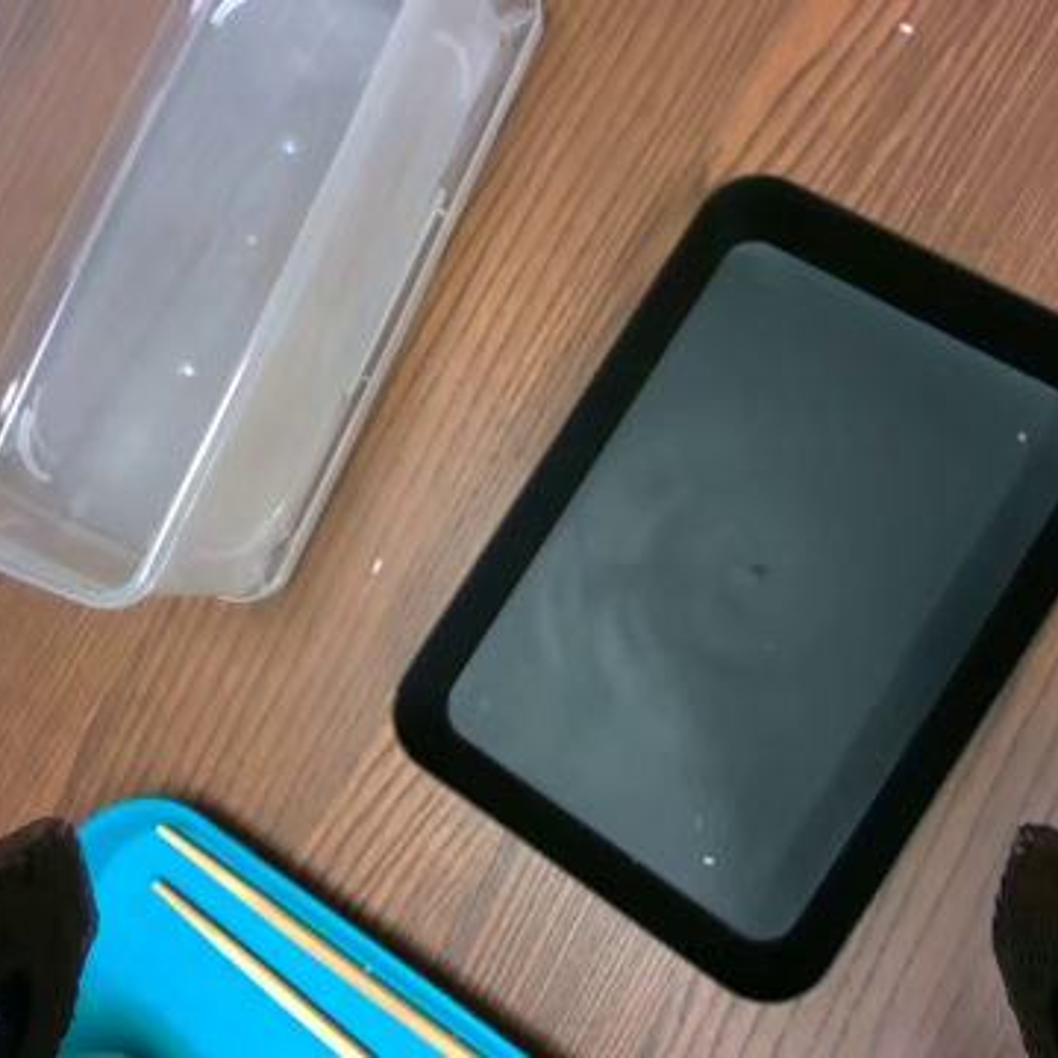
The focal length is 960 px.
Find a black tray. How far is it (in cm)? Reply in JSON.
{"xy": [727, 686], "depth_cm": 38.5}
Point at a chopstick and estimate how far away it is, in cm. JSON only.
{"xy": [315, 944], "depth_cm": 39.7}
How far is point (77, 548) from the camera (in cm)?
41.1
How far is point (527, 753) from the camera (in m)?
0.398
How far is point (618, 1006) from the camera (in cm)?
37.9
